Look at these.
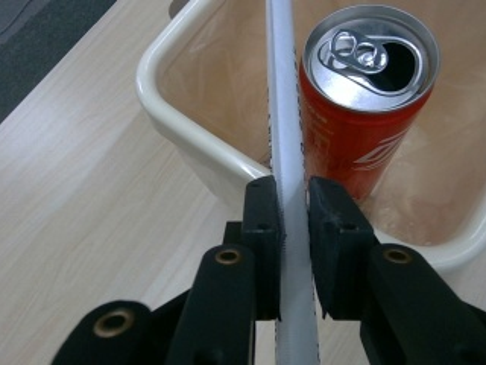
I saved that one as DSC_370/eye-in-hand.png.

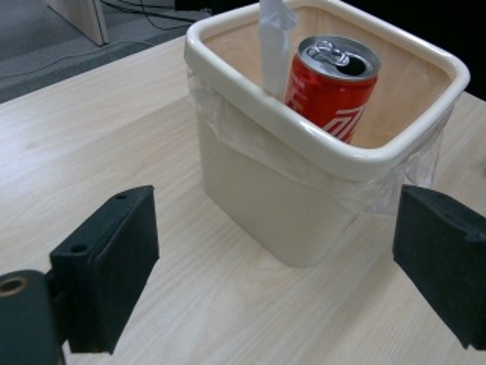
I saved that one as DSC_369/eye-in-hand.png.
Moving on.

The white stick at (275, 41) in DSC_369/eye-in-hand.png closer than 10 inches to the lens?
Yes.

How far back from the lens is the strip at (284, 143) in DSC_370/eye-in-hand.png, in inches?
4.6 inches, roughly.

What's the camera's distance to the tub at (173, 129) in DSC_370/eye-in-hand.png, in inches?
I'd estimate 5.3 inches.

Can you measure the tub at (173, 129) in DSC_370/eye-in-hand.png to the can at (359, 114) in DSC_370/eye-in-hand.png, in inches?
About 2.9 inches, straight-line.

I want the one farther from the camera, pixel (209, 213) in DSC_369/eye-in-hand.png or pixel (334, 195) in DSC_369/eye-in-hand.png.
My answer is pixel (209, 213) in DSC_369/eye-in-hand.png.

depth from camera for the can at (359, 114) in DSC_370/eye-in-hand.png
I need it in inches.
It's roughly 5.0 inches from the lens.

